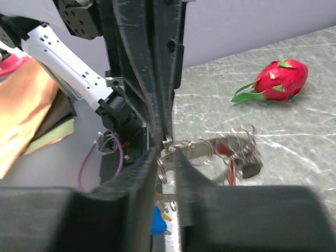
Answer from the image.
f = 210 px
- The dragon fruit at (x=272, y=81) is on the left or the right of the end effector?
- right
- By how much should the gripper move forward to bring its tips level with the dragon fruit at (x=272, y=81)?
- about 300 mm
